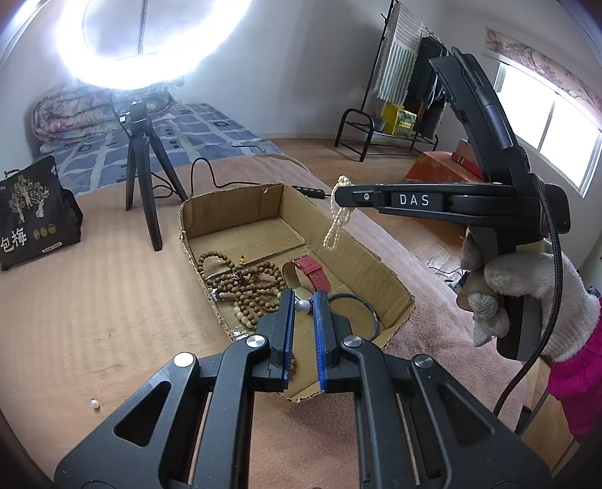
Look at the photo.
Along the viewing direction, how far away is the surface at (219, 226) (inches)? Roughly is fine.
12 in.
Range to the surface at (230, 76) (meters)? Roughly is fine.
1.23 m.
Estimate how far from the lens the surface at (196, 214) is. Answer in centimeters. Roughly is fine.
29 cm.
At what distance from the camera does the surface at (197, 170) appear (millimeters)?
455 mm.
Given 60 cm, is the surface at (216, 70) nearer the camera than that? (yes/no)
No.
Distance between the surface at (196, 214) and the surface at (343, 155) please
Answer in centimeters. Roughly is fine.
167 cm.
